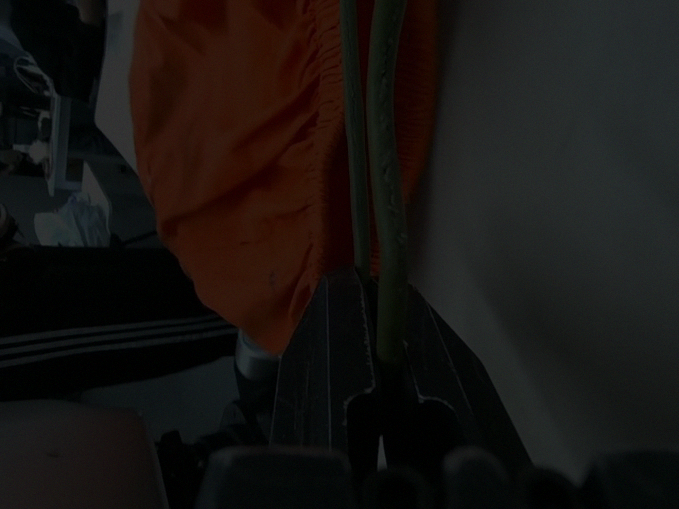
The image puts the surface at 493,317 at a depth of 0.120 m.
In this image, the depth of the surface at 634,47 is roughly 0.089 m.
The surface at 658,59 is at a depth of 0.086 m.
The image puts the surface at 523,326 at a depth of 0.113 m.
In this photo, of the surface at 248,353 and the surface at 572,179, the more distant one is the surface at 248,353.
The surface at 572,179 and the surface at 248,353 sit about 0.396 m from each other.
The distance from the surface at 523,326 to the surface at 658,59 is 0.067 m.
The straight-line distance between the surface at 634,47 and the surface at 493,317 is 0.072 m.
